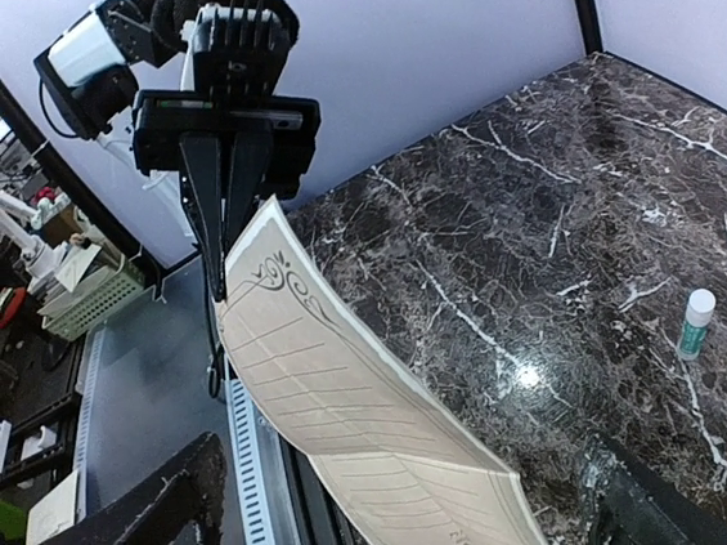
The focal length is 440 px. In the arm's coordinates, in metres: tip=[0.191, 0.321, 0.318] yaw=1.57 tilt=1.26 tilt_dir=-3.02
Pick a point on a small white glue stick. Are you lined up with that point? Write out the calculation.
Small white glue stick: pixel (695, 322)
Going straight down, the gripper lands: below the image
Offset right in the image ≈ 0.172 m
Offset up in the image ≈ 0.138 m
Image right, in the arm's axes = (cos(yaw), sin(yaw)) = (cos(1.57), sin(1.57)) = (0.001, 1.000)
Image up, in the arm's axes = (-sin(yaw), cos(yaw)) = (-1.000, 0.001)
Move = offset right · image right + offset up · image up = 0.172 · (0.001, 1.000) + 0.138 · (-1.000, 0.001) = (-0.138, 0.172) m
Target = tip + move = (0.191, 0.321) + (-0.138, 0.172) = (0.053, 0.493) m
Distance to move = √((-0.138)² + 0.172²) = 0.221 m
Lined up (within 0.02 m)? 0.221 ≥ 0.02, so no
